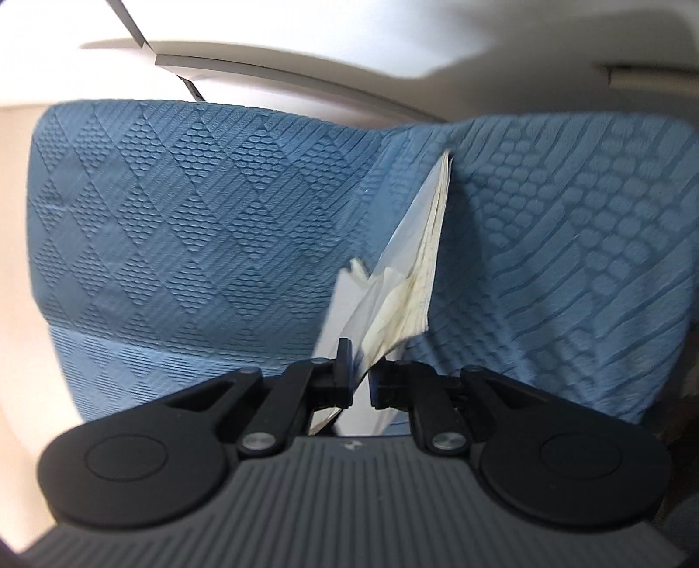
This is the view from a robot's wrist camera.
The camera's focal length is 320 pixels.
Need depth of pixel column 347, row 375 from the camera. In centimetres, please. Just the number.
9.4
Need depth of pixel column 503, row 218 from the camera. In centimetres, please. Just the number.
17.7
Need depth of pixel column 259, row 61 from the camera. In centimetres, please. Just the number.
37.8
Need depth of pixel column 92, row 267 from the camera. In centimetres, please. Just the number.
35.0
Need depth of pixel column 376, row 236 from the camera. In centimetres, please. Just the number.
34.4
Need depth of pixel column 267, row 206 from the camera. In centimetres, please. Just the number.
38.6
